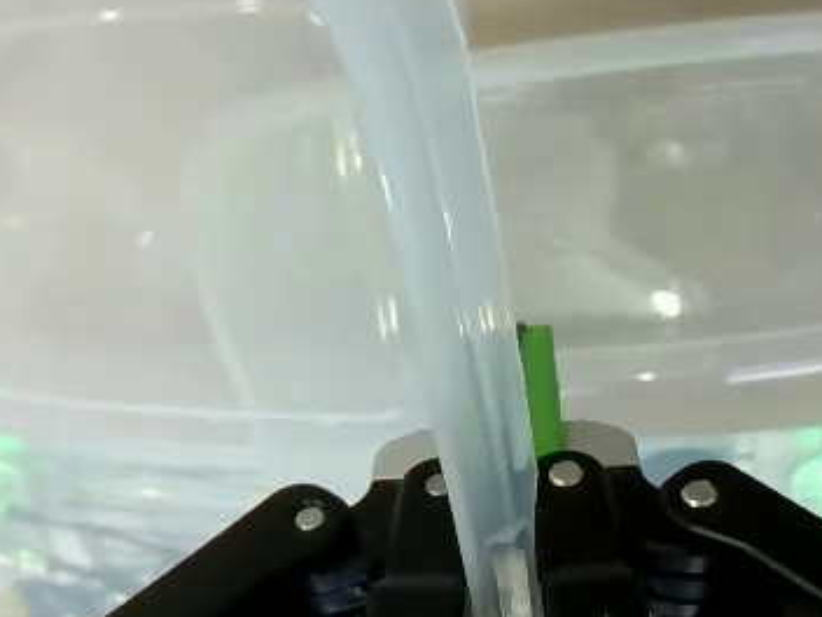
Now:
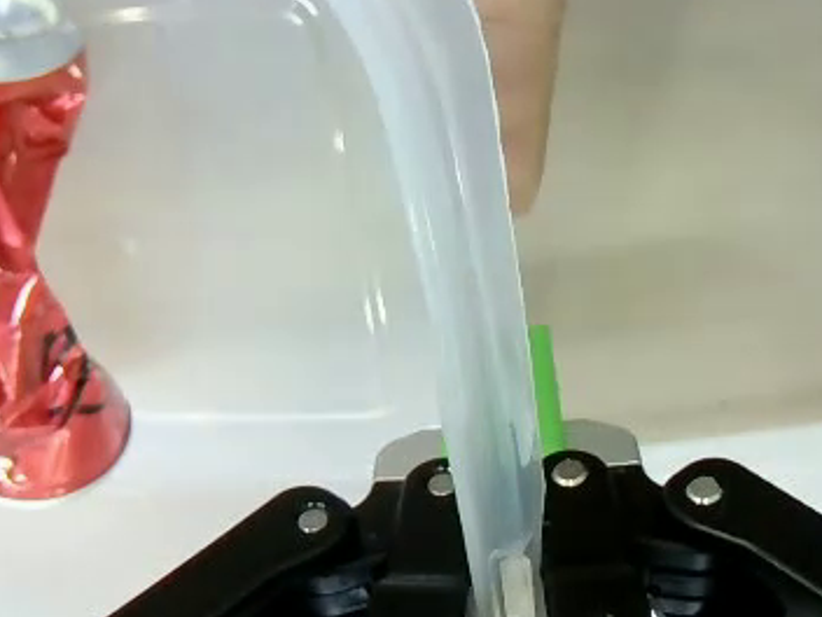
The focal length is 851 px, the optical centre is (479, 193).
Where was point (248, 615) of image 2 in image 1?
on the gripper
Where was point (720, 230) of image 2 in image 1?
out of view
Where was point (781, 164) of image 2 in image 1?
out of view
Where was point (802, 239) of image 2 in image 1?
out of view
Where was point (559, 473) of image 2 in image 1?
on the gripper
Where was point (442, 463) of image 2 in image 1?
on the gripper
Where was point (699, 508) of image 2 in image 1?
on the gripper
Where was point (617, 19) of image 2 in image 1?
out of view
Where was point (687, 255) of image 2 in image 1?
out of view
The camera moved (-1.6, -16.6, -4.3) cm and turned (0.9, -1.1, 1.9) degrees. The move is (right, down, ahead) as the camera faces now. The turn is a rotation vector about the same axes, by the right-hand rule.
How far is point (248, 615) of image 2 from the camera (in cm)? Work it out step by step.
Match in image 1: it moves with the camera, so can't triangulate
Depth ~ 8.9 cm
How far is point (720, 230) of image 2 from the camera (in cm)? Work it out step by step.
Match in image 1: out of view, so can't triangulate
Depth ~ 31.7 cm
